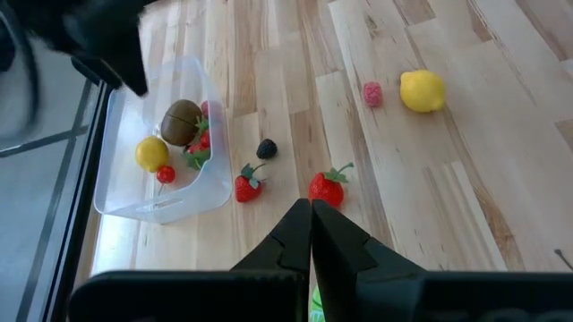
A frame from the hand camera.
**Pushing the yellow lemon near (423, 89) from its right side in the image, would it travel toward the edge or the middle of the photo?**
the middle

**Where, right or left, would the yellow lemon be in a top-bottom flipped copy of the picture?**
right

